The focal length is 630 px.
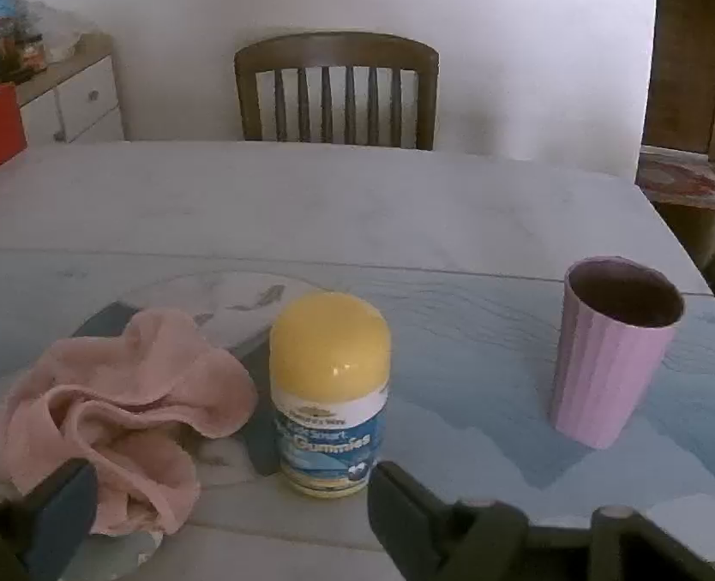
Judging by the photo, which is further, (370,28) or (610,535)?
(370,28)

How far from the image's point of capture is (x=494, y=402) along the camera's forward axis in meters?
0.422

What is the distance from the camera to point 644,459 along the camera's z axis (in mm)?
376

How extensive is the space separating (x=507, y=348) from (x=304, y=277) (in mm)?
186

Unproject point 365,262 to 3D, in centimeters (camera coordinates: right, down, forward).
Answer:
(0.8, -2.5, 57.3)

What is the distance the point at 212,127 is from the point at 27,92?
0.503 meters

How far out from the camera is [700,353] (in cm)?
47.0

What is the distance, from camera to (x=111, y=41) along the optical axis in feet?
4.510

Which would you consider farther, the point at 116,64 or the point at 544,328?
the point at 116,64

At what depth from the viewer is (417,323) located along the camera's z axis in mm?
497

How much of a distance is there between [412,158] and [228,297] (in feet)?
1.185

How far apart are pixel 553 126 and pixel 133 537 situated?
4.661 feet

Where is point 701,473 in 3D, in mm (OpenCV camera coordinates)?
(233, 113, 365)

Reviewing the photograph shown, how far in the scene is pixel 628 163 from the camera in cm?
148.3

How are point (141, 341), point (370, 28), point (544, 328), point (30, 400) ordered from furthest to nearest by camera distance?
point (370, 28), point (544, 328), point (141, 341), point (30, 400)

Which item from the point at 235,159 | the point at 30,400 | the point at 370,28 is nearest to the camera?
the point at 30,400

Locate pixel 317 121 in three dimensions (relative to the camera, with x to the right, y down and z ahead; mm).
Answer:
(-86, -399, 1471)

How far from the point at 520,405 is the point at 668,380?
129mm

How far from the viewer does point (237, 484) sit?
356 mm

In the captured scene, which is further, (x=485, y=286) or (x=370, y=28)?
(x=370, y=28)

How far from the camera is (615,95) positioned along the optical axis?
4.592 ft

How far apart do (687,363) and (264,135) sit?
46.92 inches

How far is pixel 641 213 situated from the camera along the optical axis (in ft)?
2.219
